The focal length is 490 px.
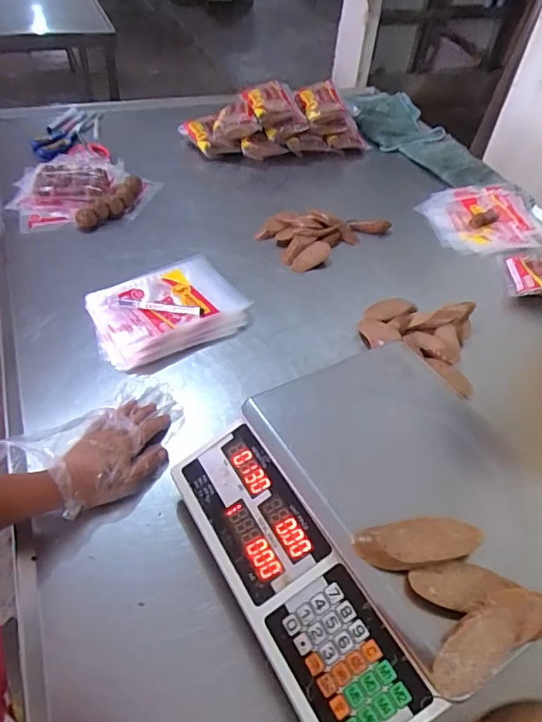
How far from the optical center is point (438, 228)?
1048 mm

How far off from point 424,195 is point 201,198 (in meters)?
0.500

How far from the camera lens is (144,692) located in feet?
1.407

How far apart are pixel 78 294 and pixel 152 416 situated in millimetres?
276

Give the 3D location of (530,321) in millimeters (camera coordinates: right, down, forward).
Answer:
(456, -69, 879)

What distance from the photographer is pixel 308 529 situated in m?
0.468

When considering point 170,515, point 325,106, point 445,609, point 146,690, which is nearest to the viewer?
point 445,609

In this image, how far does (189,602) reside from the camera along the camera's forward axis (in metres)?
0.483

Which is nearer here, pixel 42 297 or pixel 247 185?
pixel 42 297

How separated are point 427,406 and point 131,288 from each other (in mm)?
477

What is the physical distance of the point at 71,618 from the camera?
466mm

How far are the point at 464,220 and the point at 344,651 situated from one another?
917 millimetres

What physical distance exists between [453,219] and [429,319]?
38.2 centimetres

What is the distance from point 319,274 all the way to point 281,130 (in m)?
0.445

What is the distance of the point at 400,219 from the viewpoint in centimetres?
106.6

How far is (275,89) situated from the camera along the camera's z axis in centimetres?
114.0

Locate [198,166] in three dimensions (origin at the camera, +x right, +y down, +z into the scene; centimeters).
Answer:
(-16.7, -44.6, 115.8)

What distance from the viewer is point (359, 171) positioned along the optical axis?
1220 mm

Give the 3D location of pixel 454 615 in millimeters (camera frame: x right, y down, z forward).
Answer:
(144, 200, 382)

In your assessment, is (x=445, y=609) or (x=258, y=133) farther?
(x=258, y=133)

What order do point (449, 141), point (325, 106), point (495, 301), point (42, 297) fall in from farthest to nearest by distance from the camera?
point (449, 141) → point (325, 106) → point (495, 301) → point (42, 297)

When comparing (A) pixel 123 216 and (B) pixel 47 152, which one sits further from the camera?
(B) pixel 47 152

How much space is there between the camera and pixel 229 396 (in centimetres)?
67.9
